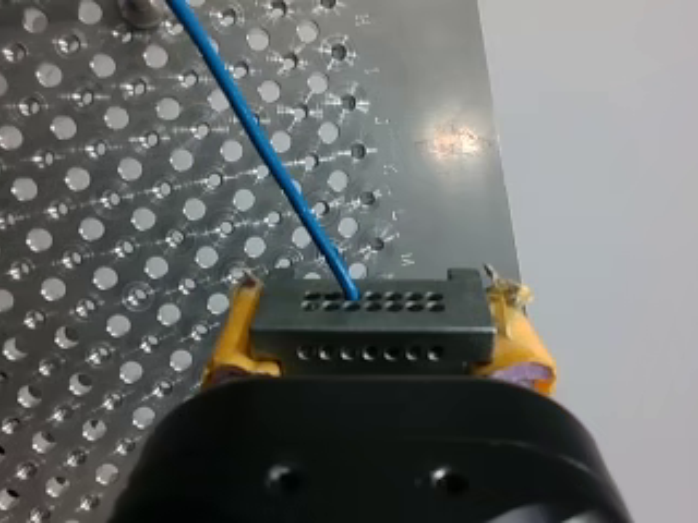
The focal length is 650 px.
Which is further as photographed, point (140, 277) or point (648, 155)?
point (648, 155)

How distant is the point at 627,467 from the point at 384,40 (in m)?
0.257

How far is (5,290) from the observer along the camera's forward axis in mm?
264

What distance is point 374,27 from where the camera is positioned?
11.44 inches

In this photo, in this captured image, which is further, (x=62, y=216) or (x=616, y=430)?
(x=616, y=430)

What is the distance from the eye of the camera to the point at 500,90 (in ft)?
1.026

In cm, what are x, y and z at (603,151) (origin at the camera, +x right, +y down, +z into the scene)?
(12.7, -5.5, 32.7)

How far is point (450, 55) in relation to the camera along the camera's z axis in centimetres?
30.3

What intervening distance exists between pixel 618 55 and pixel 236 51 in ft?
0.608

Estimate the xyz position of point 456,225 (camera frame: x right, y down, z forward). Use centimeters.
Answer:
(5.2, -1.7, 31.4)

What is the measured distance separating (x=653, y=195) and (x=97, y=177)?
0.265 meters

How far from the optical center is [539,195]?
32.2 centimetres

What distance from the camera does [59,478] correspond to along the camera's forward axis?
0.277m

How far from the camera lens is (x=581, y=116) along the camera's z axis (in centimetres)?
32.2

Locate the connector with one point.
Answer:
(367,325)

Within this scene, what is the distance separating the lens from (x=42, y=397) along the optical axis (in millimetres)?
272
